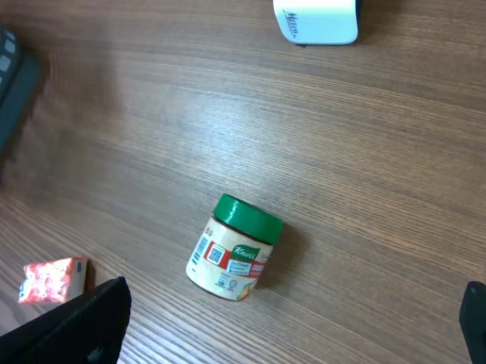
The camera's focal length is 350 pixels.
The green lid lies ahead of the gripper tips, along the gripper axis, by 19 cm.
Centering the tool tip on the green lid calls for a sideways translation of 5 cm left.
